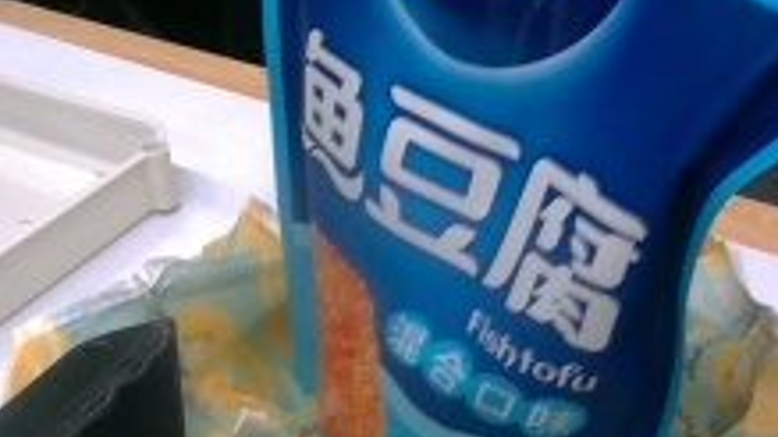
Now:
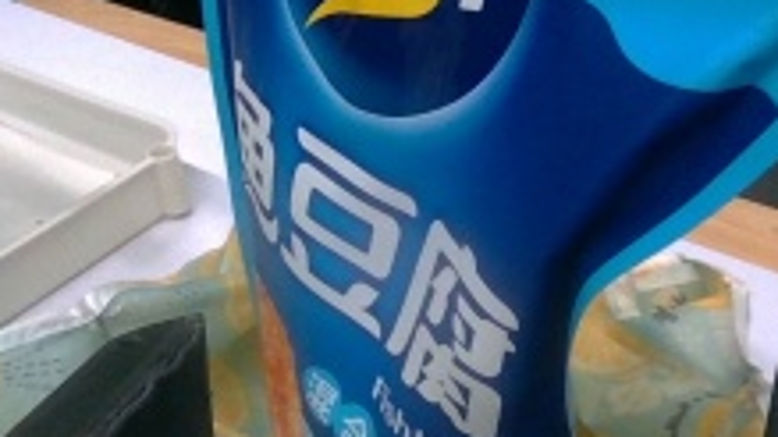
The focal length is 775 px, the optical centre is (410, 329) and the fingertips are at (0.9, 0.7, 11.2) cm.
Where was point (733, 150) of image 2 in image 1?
out of view
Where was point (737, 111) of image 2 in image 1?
out of view
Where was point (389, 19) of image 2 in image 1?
out of view
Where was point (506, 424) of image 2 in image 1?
[617, 333]
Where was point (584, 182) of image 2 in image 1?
[707, 106]
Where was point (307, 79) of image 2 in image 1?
[405, 41]
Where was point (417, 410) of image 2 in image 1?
[526, 332]
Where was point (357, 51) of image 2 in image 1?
[461, 12]
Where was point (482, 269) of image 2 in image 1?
[606, 190]
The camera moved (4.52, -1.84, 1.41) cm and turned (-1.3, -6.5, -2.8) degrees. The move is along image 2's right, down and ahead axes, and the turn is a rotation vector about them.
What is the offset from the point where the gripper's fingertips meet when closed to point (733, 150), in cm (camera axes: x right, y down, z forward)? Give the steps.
Match in image 1: out of view, so can't triangulate
Estimated depth ≈ 10.1 cm
Right of the camera = (x - centre x) * depth / focal length = (733 - 410) * 10.1 / 775 = 4.2 cm
Down from the camera = (y - centre y) * depth / focal length = (150 - 329) * 10.1 / 775 = -2.3 cm
From the fingertips = (right, down, depth) - fingertips = (4.2, -2.3, 10.1) - (0.9, 0.7, 11.2) = (3.3, -3.0, -1.1) cm
Would the fingertips close on that exact spot? no
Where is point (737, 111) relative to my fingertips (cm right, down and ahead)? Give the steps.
Match in image 1: out of view, so can't triangulate
Estimated depth ≈ 10.0 cm
Right of the camera = (x - centre x) * depth / focal length = (737 - 410) * 10.0 / 775 = 4.2 cm
Down from the camera = (y - centre y) * depth / focal length = (111 - 329) * 10.0 / 775 = -2.8 cm
From the fingertips = (right, down, depth) - fingertips = (4.2, -2.8, 10.0) - (0.9, 0.7, 11.2) = (3.3, -3.5, -1.2) cm
Would the fingertips close on that exact spot? no
